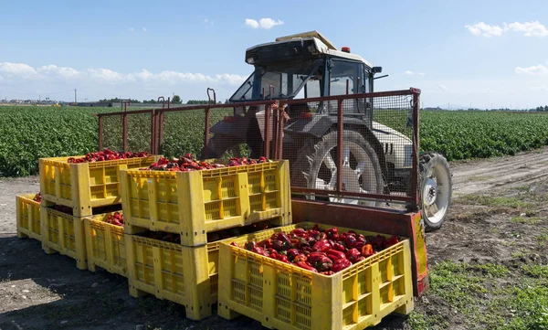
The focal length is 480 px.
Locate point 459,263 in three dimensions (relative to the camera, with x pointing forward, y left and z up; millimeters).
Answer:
(5988, -2321, -1232)

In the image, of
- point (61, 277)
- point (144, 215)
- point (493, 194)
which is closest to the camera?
point (144, 215)

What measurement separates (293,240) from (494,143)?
2112cm

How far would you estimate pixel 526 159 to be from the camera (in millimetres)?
20719

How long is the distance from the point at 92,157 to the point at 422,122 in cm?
2510

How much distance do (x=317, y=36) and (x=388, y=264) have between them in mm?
4391

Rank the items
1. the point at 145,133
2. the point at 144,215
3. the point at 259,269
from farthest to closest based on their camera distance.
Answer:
the point at 145,133, the point at 144,215, the point at 259,269

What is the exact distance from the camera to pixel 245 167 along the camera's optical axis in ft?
16.0

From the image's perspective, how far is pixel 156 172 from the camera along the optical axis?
4656 millimetres

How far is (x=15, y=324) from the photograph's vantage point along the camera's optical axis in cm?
451

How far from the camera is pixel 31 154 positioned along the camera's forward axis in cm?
1535

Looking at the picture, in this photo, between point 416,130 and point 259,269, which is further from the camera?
point 416,130

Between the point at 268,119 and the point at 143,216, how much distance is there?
2.01 metres

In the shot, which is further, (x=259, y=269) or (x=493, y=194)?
(x=493, y=194)

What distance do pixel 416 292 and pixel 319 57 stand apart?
11.8 feet

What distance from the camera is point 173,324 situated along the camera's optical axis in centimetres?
445

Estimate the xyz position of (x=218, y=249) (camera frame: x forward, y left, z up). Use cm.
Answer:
(459, 53, -80)

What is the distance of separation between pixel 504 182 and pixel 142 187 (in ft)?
38.4

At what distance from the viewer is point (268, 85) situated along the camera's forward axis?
24.4ft

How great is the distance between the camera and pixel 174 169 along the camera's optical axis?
15.6ft

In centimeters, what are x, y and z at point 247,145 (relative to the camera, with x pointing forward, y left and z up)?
(676, 38, 27)

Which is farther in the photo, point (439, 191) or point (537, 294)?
point (439, 191)

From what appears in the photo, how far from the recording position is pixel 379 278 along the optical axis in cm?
411
